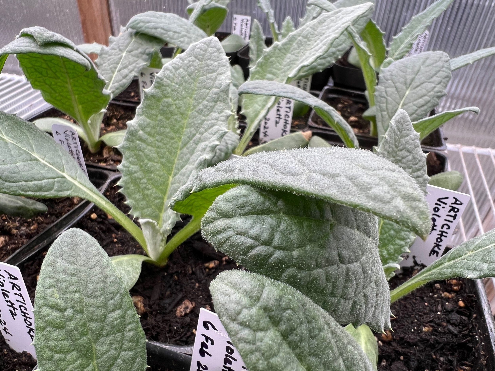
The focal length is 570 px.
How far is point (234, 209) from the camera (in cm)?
15.9
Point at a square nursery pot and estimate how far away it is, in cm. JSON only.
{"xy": [355, 119], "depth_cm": 38.7}
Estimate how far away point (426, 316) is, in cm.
24.9
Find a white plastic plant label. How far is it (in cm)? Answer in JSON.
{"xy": [440, 225], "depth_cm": 26.0}
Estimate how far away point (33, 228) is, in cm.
27.0
